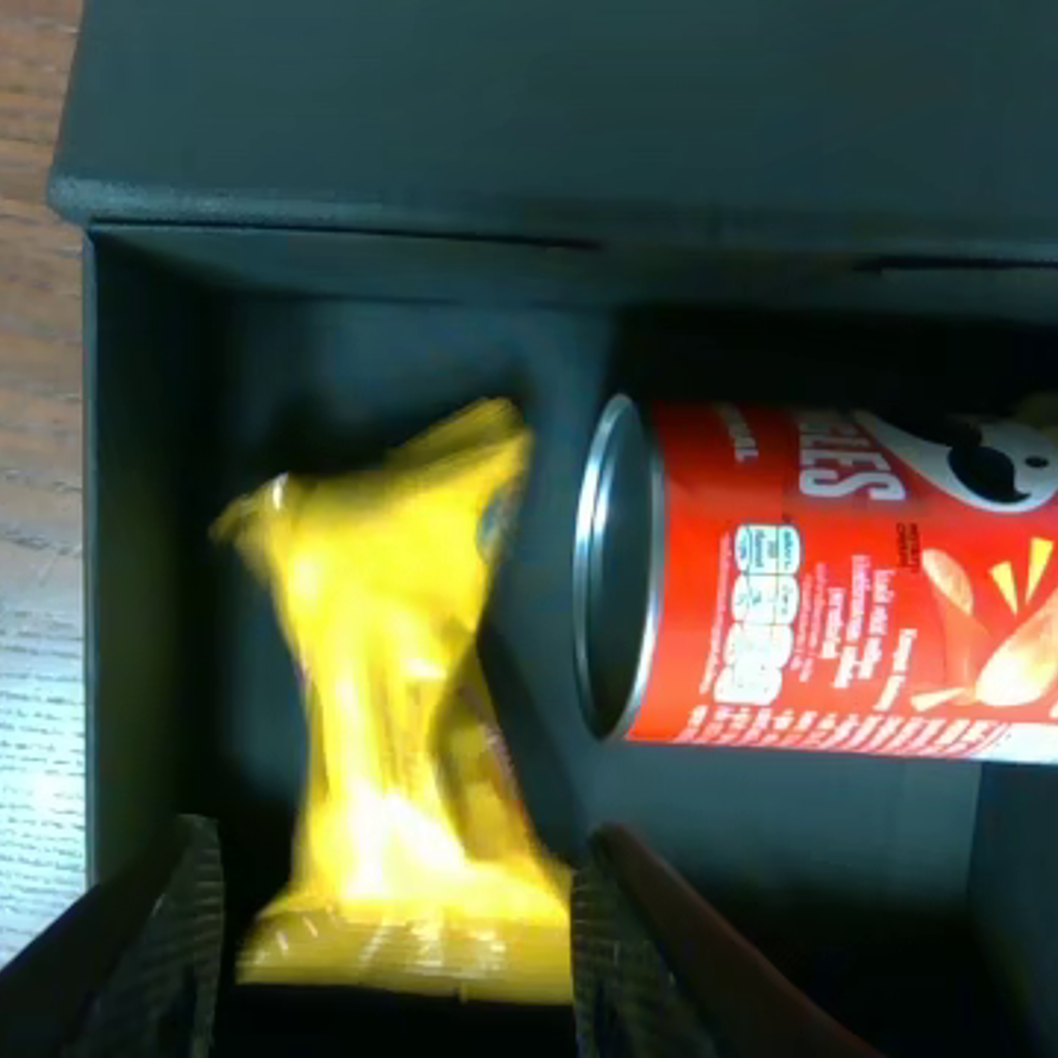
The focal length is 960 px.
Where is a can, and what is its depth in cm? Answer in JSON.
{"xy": [894, 586], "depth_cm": 15.3}
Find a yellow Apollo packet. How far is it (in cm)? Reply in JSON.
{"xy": [424, 906], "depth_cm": 18.1}
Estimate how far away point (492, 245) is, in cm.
14.4
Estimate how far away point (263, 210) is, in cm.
13.8
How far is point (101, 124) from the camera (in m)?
0.14
